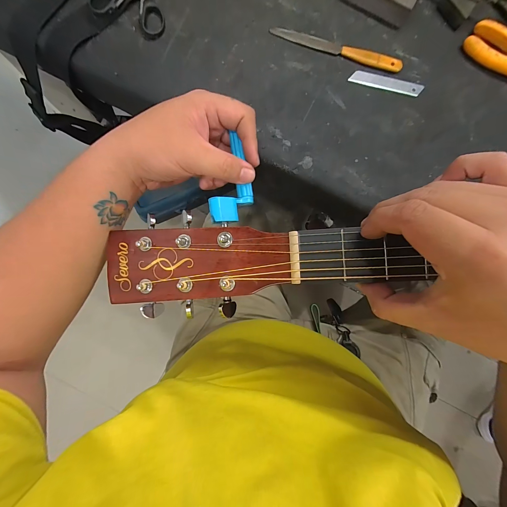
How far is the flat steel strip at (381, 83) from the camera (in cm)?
35.3
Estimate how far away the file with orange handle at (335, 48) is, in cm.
35.0
